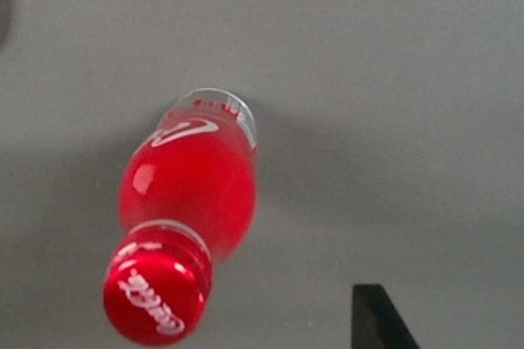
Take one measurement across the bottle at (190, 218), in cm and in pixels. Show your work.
Physical span ≈ 4.5 cm
Endpoints: (120, 207), (247, 227)
Span in pixels = √((247 - 120)² + (227 - 207)²) = 129 px
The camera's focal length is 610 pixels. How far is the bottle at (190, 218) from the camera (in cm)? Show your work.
Distance = focal length · physical span / span in pixels = 610 · 4.5 / 129 = 21.3 cm
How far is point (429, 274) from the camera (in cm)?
33.7
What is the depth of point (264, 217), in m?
0.337
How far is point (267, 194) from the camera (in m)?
0.335
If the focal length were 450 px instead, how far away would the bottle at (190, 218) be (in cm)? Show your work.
Distance = focal length · physical span / span in pixels = 450 · 4.5 / 129 = 15.7 cm
